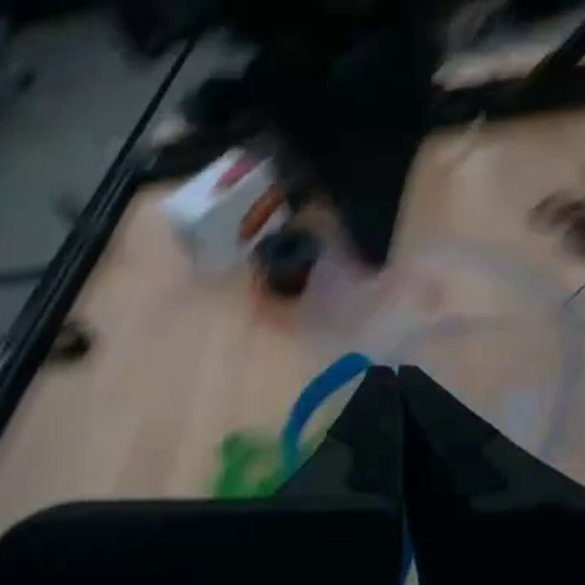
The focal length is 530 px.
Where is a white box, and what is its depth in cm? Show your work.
Location: (228, 208)
Edges: (184, 244), (275, 175)
Apparent size = sqrt((275 - 184)**2 + (244 - 175)**2) = 114 px
Actual size ~ 10.9 cm
Distance from the camera = focal length * actual size / apparent size = 530 * 10.9 / 114 = 50.7 cm
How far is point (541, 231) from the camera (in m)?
0.465
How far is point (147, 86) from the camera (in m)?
2.938
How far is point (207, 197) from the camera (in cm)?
48.5
